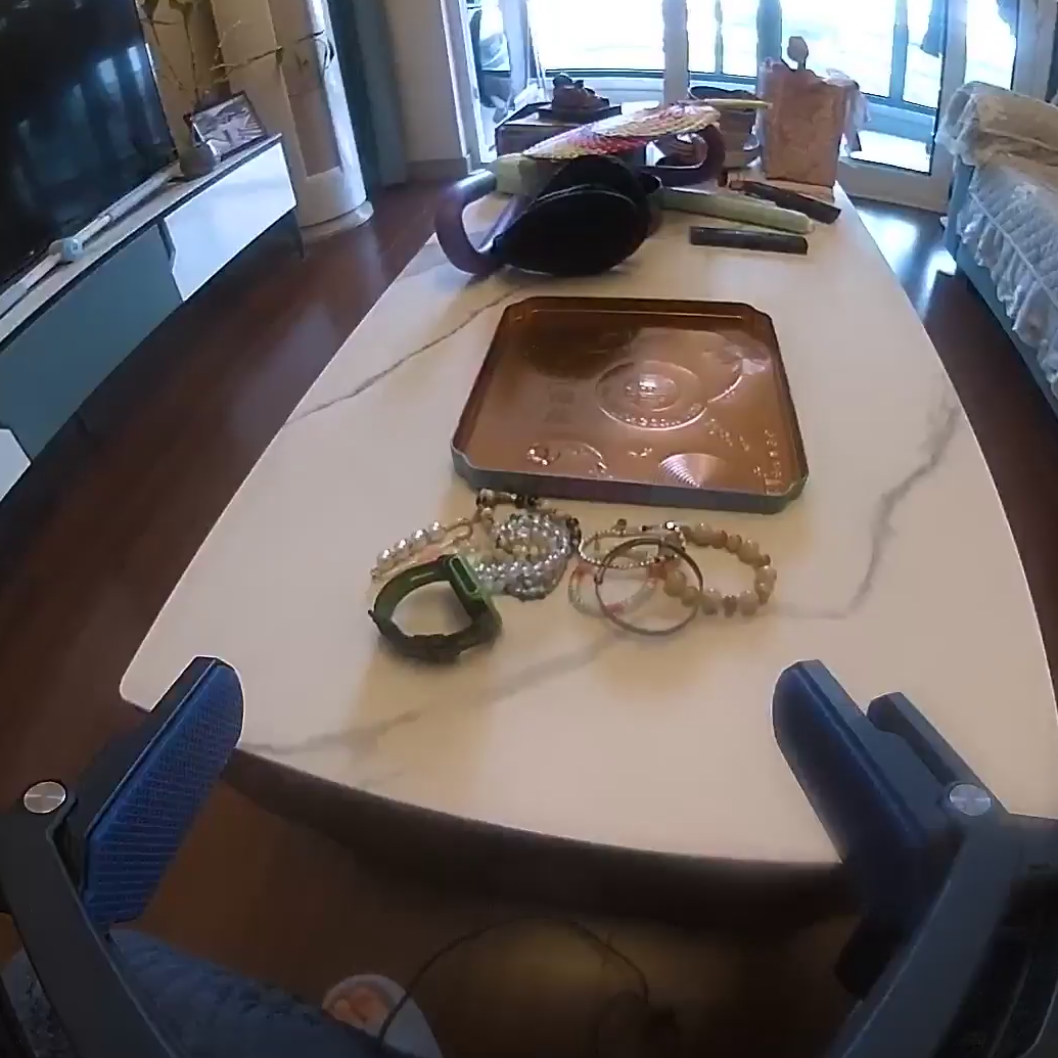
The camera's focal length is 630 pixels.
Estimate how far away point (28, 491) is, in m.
1.082
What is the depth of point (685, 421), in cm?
47.3
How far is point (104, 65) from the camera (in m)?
1.033
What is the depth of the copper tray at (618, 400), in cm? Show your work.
True size ≈ 26.7 cm
Edge pixels: (472, 390), (794, 410)
Size in the image = sqrt((794 - 472)^2 + (410 - 390)^2) = 323 px
Distance = focal length * true size / size in the image = 630 * 26.7 / 323 = 52.1 cm
